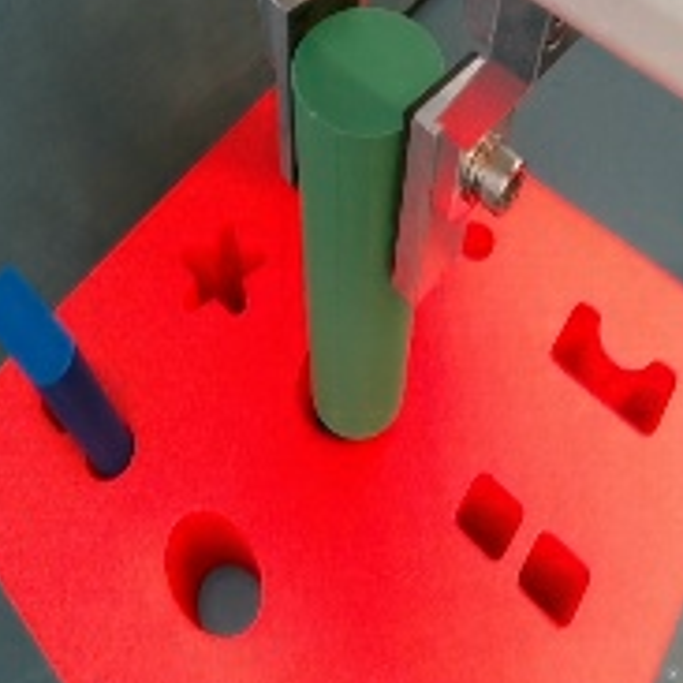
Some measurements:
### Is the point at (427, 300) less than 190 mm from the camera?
No

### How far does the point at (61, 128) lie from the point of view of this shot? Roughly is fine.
268 mm

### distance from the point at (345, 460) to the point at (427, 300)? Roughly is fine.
62 mm

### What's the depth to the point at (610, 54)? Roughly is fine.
369 mm

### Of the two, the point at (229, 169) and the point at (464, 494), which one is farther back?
The point at (229, 169)

